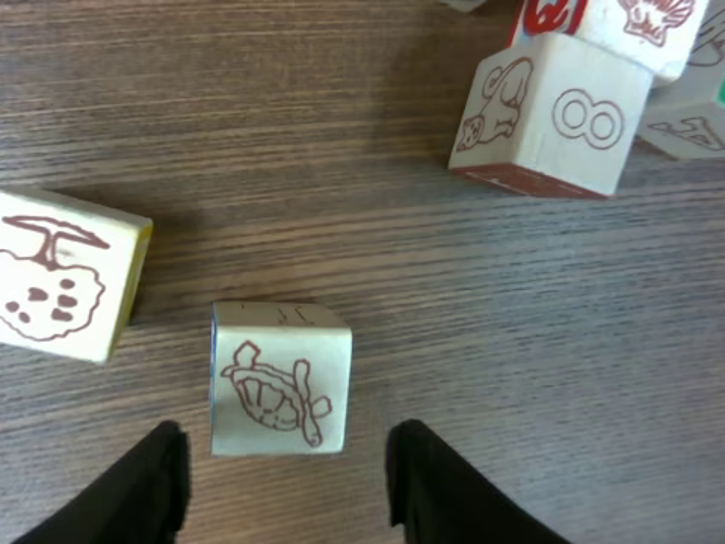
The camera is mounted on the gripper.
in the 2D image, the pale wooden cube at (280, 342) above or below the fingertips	Above
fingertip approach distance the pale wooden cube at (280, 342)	0.8 inches
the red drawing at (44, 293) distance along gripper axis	0.6 inches
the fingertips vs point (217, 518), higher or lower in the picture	Higher
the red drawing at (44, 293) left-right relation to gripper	Left
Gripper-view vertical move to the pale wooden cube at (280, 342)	Up
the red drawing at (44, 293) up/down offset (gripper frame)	Up: 1.0 inches
